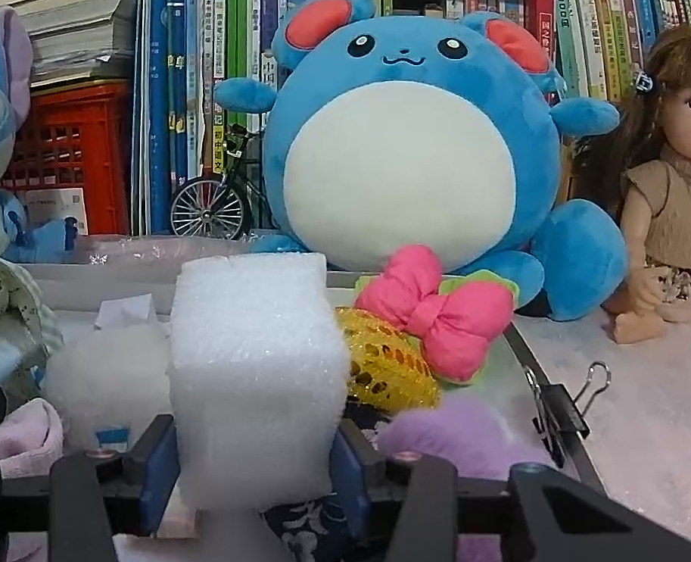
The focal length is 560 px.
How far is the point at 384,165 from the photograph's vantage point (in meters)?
0.326

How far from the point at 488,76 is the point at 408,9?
16.7cm

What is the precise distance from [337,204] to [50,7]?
288mm

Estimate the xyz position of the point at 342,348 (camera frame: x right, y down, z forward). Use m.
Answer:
(-0.001, 0.015, 0.129)

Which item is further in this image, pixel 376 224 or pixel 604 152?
pixel 604 152

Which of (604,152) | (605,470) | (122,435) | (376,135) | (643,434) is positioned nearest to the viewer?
(122,435)

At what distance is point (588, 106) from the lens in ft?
1.055

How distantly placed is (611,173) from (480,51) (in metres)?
0.150

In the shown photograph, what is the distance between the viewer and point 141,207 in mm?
465

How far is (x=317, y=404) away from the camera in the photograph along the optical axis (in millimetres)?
125

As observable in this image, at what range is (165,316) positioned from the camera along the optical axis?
32.6 centimetres

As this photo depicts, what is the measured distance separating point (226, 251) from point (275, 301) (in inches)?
12.12

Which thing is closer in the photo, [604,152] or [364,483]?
[364,483]

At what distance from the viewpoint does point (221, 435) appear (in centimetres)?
12.4

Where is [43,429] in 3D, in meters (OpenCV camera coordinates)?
(-0.102, 0.052, 0.169)

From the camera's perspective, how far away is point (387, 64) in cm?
33.0

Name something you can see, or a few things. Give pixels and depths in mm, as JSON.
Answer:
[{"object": "white foam block", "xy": [261, 357], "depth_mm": 122}]

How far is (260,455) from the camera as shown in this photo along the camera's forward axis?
128 mm
